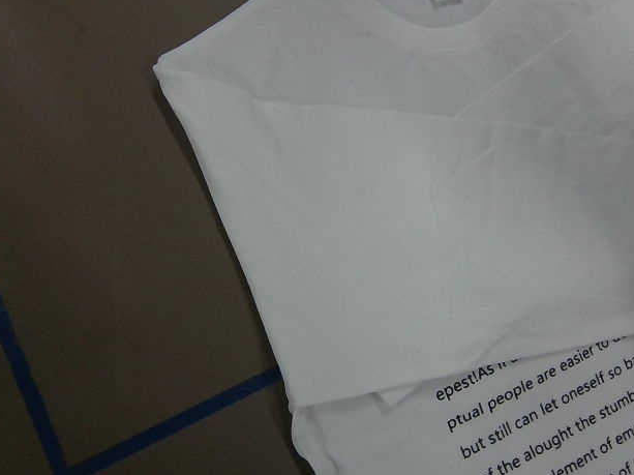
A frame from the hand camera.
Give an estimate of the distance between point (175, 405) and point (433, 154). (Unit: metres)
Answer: ~0.261m
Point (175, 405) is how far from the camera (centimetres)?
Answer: ~31.7cm
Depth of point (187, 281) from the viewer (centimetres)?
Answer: ~33.2cm
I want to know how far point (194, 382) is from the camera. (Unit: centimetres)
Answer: ~32.1cm
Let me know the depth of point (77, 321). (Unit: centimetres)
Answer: ~31.8cm
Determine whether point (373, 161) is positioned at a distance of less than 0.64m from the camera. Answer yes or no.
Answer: Yes
